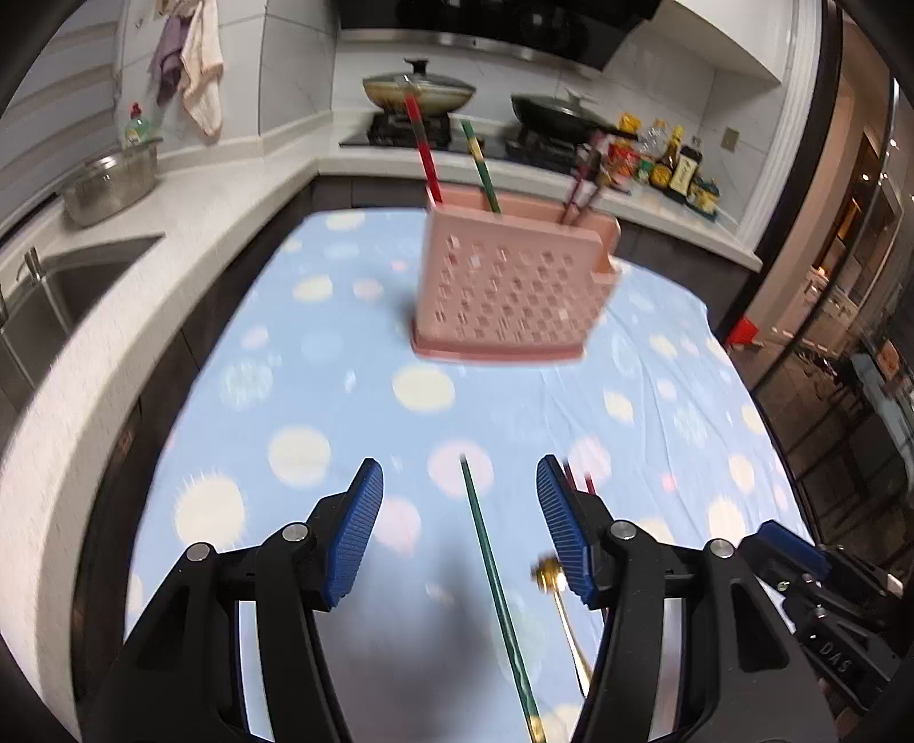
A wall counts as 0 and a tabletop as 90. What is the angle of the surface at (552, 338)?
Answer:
2 deg
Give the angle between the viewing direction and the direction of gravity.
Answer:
43 deg
